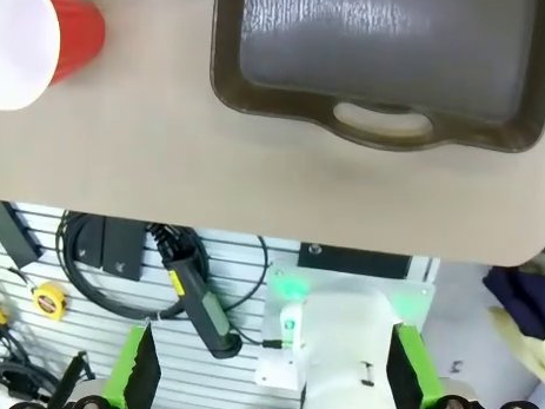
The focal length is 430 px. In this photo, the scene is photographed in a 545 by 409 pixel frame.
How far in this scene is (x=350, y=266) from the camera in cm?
57.1

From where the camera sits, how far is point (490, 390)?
4.774 ft

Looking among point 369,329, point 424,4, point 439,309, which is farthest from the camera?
point 439,309

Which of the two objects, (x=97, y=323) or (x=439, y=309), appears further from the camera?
(x=439, y=309)

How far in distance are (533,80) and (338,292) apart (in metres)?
0.372

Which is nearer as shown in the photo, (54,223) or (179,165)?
(179,165)

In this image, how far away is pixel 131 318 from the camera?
0.650 meters

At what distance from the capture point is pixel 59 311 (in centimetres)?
65.1

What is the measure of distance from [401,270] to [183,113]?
367 mm

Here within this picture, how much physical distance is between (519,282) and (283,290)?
770 millimetres

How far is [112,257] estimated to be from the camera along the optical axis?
599mm

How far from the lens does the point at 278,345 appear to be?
0.585 meters

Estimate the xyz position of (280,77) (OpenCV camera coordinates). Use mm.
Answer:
(7, -106, 346)

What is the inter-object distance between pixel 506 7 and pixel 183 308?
22.63 inches

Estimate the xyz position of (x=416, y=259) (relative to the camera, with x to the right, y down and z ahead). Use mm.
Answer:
(201, 76, 571)

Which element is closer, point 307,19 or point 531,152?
point 307,19

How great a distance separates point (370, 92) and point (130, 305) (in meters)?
0.509

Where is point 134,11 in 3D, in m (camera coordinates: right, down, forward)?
(-0.120, -0.170, 0.336)

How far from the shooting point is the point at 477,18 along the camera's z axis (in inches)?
12.03

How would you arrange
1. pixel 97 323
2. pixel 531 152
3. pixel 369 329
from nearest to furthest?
pixel 531 152 < pixel 369 329 < pixel 97 323

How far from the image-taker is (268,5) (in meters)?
0.322

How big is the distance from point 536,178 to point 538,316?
0.749m

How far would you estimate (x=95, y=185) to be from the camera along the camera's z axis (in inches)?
16.01
